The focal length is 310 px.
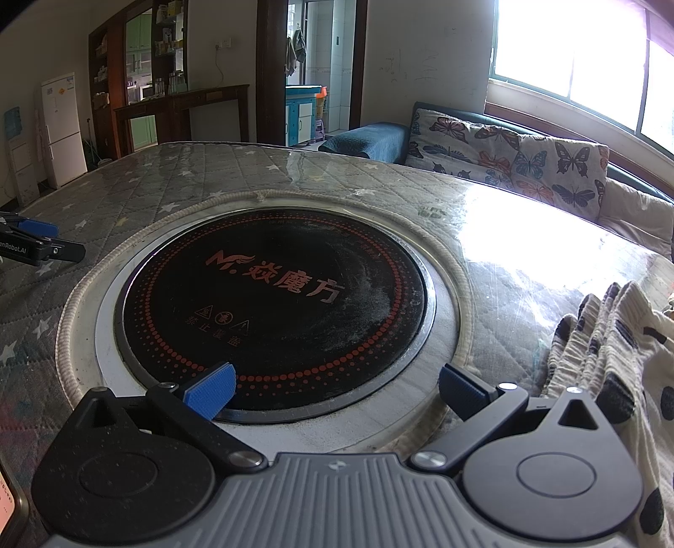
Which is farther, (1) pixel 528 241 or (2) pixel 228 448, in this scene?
(1) pixel 528 241

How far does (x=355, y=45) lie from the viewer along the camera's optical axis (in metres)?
1.612

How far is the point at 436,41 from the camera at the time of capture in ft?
4.580

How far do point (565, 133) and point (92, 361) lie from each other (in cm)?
254.6

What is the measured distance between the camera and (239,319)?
177 mm

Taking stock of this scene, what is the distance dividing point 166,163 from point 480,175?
4.787 ft

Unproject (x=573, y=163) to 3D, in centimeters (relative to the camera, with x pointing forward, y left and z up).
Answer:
(126.1, -127.5, 72.1)

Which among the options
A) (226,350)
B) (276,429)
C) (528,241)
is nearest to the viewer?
(276,429)

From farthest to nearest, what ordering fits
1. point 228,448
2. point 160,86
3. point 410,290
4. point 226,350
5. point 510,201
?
point 160,86, point 510,201, point 410,290, point 226,350, point 228,448

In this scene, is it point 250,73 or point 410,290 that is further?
point 250,73

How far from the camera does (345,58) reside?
11.439ft

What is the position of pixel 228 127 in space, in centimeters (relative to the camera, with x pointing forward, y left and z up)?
(232.6, 101.3, 146.6)

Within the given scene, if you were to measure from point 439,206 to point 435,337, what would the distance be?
0.225 m

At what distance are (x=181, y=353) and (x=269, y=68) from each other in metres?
2.673

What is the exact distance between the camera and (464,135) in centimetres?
145.6

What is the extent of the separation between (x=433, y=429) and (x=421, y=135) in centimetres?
177.6

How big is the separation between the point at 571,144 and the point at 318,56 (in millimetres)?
3751

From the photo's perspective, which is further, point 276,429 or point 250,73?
point 250,73

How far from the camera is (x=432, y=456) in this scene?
0.058m

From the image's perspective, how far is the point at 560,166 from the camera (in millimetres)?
1296

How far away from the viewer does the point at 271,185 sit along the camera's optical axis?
38.8 centimetres

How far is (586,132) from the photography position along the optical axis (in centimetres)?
171.5

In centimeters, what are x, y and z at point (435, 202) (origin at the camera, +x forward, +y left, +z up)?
(37.0, -11.7, 11.6)
